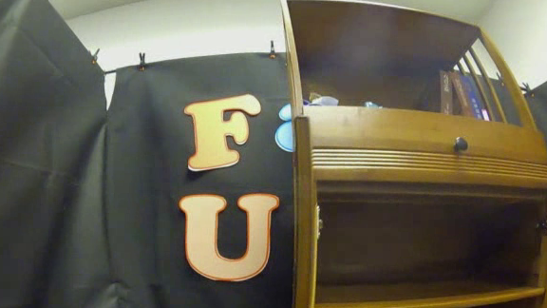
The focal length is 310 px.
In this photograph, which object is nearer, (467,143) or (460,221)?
(467,143)

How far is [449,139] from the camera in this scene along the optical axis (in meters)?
0.492

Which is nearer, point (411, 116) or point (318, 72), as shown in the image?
point (411, 116)

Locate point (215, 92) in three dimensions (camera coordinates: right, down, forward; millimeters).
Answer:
(-218, -281, 1170)

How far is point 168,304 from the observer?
34.68 inches

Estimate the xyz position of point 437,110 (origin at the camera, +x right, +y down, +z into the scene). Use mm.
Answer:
(471, -167, 781)

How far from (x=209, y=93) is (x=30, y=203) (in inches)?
31.41

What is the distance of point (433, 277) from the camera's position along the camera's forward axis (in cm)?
70.9

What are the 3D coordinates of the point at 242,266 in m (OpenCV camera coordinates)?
(-0.092, 0.404, 0.899)

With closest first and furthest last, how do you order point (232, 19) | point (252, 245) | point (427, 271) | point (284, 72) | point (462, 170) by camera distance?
point (462, 170), point (427, 271), point (252, 245), point (284, 72), point (232, 19)

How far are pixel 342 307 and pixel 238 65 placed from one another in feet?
3.625

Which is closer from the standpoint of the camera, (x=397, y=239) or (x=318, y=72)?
(x=397, y=239)

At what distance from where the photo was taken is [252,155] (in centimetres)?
102.5

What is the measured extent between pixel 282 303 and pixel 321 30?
0.968m

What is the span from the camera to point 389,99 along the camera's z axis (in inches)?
37.95

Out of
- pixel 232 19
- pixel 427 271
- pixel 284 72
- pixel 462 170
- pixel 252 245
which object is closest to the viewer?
pixel 462 170

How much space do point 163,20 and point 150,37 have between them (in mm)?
261

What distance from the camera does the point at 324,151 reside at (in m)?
0.495

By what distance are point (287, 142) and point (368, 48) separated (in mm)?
460

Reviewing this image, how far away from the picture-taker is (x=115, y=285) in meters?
0.814

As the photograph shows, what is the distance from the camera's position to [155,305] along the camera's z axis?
0.870 metres

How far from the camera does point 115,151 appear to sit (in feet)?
3.432

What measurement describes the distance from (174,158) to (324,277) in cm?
69.3
